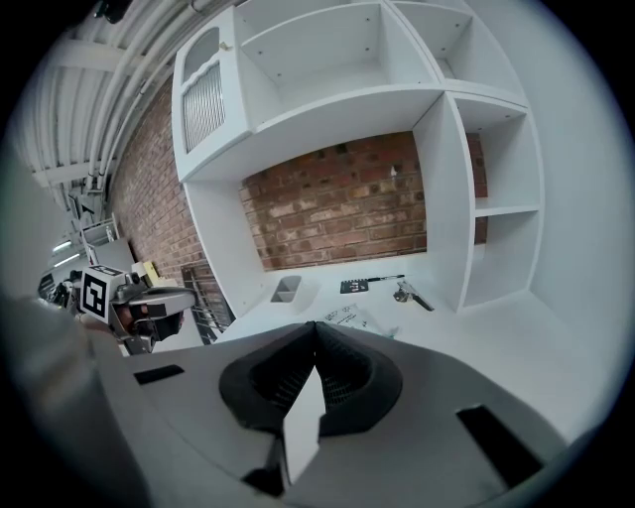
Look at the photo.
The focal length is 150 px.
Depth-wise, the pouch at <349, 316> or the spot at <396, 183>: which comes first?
Between the pouch at <349, 316> and the spot at <396, 183>, the one more in the foreground is the pouch at <349, 316>.
